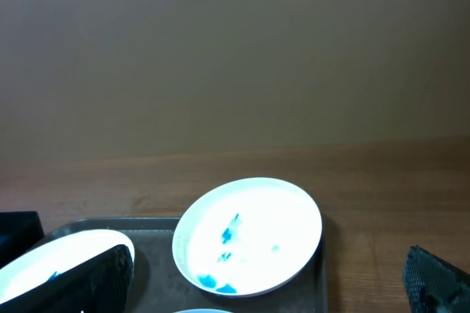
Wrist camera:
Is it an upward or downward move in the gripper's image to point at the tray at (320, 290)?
down
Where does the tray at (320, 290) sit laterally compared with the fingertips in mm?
right: 52 mm
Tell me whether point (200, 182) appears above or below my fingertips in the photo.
above
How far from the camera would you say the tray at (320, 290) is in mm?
281 mm
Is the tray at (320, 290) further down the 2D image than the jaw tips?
yes
